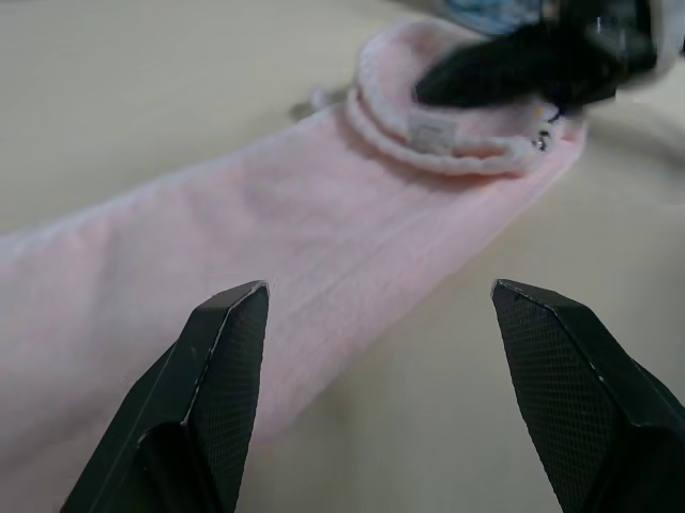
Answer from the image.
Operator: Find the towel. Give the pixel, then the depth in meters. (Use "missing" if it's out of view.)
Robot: [215, 268], 0.156 metres
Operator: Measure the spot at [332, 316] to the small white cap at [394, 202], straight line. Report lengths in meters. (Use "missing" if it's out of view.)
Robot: missing
